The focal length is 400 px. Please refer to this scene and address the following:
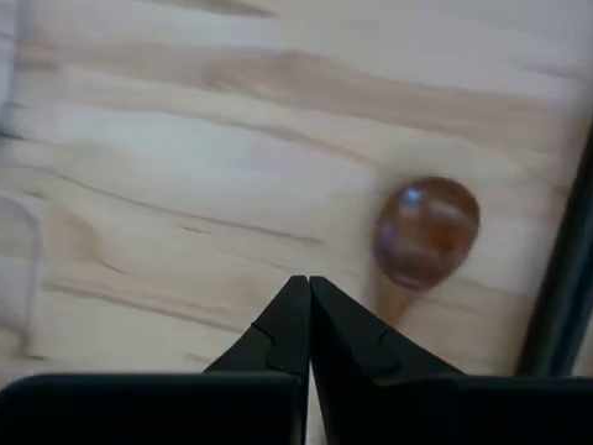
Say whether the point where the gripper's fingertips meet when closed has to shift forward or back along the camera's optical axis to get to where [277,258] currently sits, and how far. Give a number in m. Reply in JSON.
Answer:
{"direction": "forward", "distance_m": 0.152}

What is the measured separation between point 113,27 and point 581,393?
0.284 m

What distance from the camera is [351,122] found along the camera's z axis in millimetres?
247

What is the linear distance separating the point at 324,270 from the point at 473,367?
117 millimetres

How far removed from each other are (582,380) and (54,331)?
31.5 cm

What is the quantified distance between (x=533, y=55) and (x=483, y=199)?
0.086m

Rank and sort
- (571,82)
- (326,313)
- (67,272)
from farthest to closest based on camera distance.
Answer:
1. (67,272)
2. (571,82)
3. (326,313)

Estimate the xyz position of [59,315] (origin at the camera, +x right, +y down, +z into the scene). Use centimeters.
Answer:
(-16.8, 6.6, 27.2)

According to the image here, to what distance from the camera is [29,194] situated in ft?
0.851

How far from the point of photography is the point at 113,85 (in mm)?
248

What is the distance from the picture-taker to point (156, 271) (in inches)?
10.44

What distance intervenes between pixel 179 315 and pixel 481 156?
218mm

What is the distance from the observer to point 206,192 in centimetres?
25.6

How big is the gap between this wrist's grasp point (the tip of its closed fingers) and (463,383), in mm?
75

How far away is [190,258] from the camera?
263 mm

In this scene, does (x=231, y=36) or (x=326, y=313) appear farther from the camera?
(x=231, y=36)

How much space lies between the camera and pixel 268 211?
257 mm

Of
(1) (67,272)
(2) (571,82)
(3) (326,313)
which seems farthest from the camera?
(1) (67,272)

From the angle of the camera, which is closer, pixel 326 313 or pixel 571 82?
pixel 326 313

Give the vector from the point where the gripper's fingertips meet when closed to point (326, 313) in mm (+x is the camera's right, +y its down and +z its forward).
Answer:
(2, -1, -31)

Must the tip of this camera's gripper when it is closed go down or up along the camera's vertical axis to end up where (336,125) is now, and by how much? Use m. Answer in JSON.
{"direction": "up", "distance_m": 0.078}

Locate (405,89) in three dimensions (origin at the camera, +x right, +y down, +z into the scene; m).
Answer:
(0.065, -0.079, 0.243)

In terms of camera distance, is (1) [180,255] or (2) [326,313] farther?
(1) [180,255]

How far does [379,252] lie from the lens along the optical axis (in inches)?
9.65

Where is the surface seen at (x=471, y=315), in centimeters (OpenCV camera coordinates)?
(11.2, 6.0, 26.3)

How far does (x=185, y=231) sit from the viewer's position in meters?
0.261

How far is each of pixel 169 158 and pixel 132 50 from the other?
2.78 inches
